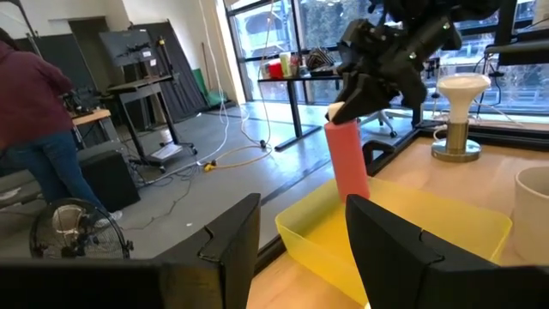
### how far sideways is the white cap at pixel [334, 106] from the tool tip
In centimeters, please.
Right: 7.4 centimeters

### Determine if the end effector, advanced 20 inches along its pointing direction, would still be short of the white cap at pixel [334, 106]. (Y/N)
N

